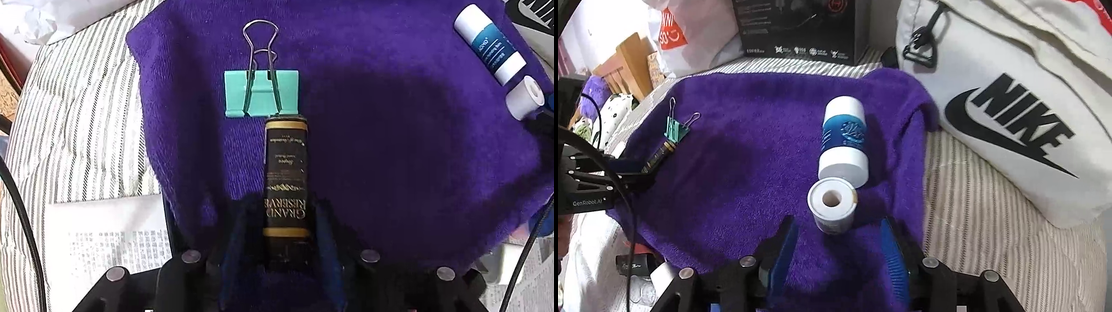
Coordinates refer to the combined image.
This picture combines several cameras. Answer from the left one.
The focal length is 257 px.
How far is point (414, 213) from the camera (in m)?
0.127
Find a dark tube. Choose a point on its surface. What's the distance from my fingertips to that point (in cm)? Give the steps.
Where the fingertips would meet: at (279, 209), depth ≈ 13.1 cm
Dark tube: at (287, 187), depth ≈ 12.2 cm
Ahead = object depth − fingertip depth = 12.2 − 13.1 = -0.9 cm
Right of the fingertips ≈ 0.4 cm
Down from the fingertips ≈ -1.3 cm
Straight-line distance = √(ahead² + right² + down²) = √((-0.9)² + 0.4² + (-1.3)²) = 1.6 cm
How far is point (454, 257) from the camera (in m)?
0.116
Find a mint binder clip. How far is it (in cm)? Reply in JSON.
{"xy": [262, 93], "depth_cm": 14.0}
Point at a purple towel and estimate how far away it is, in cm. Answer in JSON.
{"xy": [387, 111], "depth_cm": 15.2}
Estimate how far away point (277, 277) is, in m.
0.114
